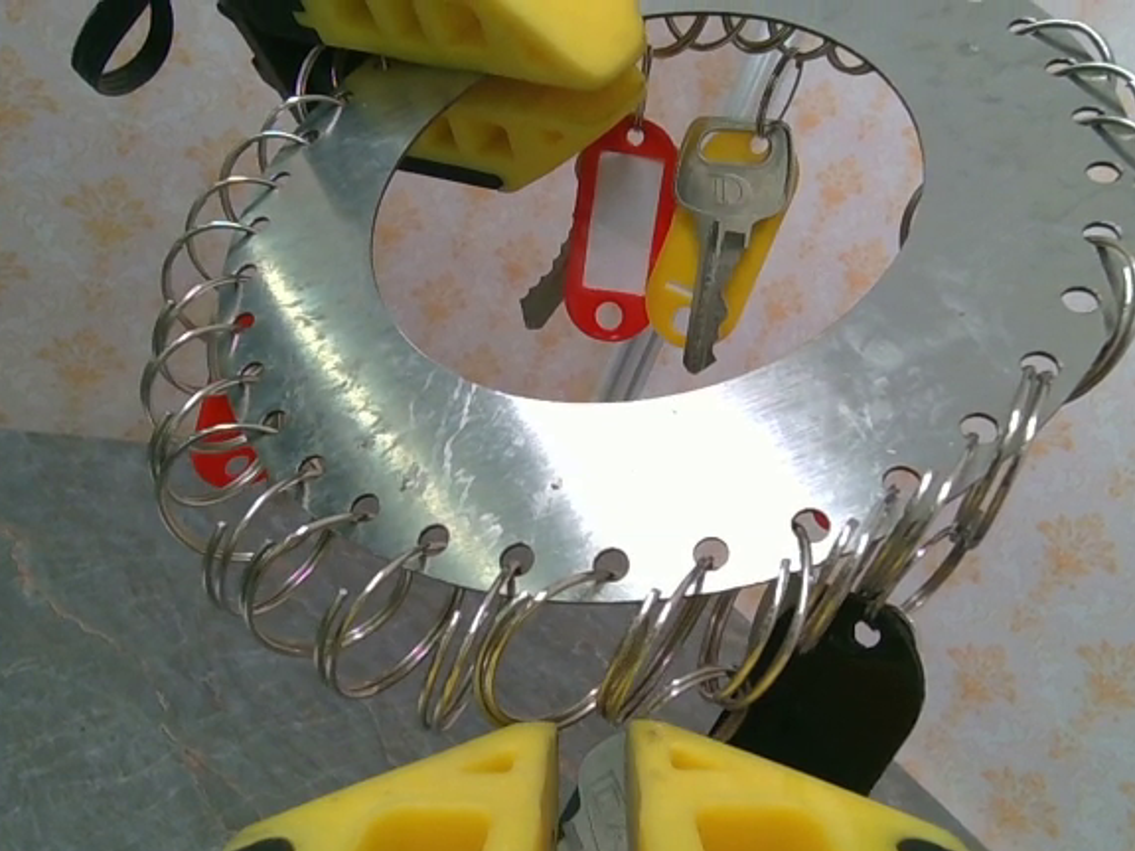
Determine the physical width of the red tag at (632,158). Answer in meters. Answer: Roughly 0.021 meters.
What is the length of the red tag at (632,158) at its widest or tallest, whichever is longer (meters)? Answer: 0.046 meters end to end.
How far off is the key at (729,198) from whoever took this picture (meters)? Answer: 0.154 meters or so.
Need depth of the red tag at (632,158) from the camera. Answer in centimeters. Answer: Estimated at 16.0 centimeters.
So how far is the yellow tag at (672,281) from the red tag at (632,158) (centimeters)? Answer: They're about 2.7 centimeters apart.
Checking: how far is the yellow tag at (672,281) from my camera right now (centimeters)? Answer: Approximately 17.0 centimeters.
